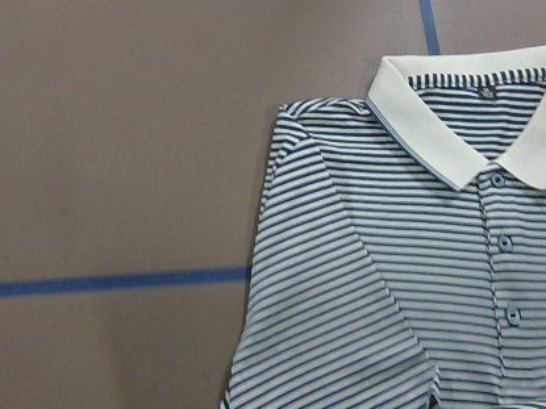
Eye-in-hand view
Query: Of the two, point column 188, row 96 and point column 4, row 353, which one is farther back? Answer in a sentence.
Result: My answer is point column 188, row 96.
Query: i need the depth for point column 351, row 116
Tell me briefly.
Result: Approximately 0.475 m.
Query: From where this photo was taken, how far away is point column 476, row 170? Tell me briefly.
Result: Roughly 0.465 m from the viewpoint.
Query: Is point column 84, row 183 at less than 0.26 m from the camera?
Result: Nope.
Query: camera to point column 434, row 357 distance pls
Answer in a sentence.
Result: That's 0.421 m.
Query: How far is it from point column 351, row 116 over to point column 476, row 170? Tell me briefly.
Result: 0.105 m or so.
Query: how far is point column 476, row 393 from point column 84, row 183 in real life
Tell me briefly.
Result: Looks like 0.312 m.
